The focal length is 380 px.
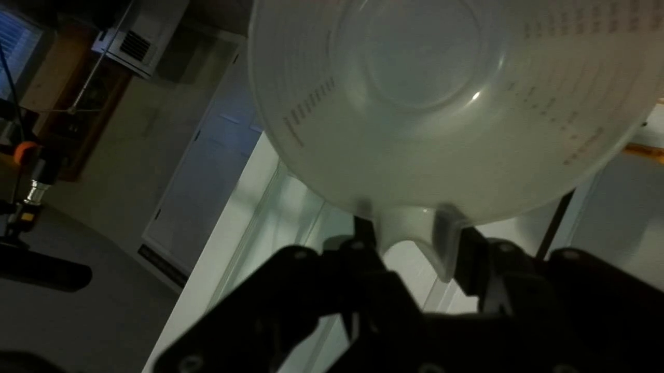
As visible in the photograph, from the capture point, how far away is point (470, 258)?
13.5 cm

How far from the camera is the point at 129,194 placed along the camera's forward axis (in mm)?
2999

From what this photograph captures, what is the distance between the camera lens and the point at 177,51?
9.847ft

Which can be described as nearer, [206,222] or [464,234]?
[464,234]

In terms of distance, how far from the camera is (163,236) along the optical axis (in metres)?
2.837

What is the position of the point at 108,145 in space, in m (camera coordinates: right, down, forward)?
(-1.867, -0.352, 3.142)

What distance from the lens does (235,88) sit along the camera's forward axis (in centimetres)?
275.9

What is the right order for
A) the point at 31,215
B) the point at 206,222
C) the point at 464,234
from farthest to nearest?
1. the point at 206,222
2. the point at 31,215
3. the point at 464,234

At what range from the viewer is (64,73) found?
277.1cm

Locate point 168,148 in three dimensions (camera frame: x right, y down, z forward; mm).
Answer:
(-1278, -303, 2919)

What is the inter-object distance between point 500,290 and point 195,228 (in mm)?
2848

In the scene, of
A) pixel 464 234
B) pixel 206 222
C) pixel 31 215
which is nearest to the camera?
pixel 464 234

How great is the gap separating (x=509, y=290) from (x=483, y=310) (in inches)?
1.02

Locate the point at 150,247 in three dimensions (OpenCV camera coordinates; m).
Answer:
(-1.393, 0.449, 2.869)

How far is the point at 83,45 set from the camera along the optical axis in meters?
2.730

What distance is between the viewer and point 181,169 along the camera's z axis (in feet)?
9.343

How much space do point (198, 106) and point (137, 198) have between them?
87.3cm

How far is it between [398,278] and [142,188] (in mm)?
3234

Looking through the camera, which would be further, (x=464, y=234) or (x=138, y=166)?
(x=138, y=166)

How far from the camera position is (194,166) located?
110.64 inches

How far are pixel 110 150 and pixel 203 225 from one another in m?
1.152

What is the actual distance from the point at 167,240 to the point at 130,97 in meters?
1.255
